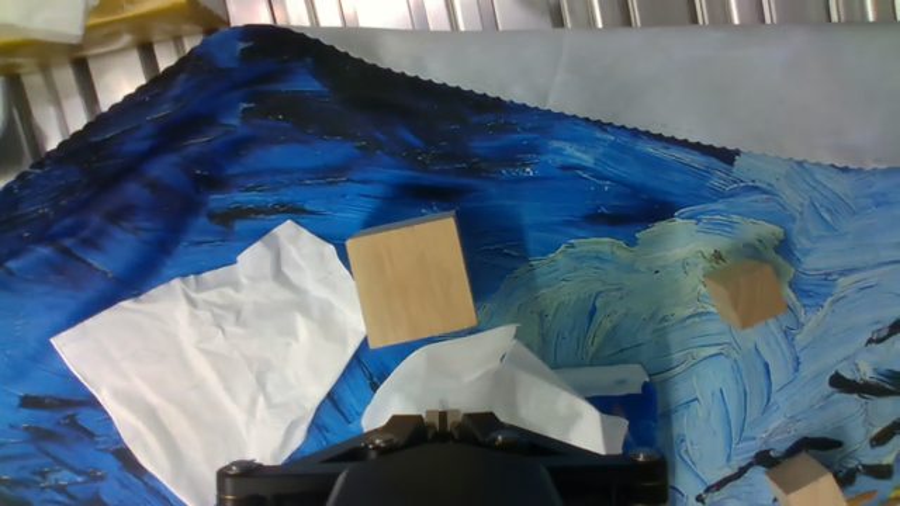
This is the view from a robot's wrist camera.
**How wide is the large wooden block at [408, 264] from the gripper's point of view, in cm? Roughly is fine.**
Maybe 6 cm.

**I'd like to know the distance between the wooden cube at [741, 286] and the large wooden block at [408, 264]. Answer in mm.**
roughly 192 mm

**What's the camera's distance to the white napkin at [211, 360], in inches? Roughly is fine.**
Around 15 in.

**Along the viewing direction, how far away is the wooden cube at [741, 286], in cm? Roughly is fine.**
Its depth is about 37 cm.

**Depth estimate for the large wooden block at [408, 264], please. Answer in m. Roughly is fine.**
Close to 0.33 m.

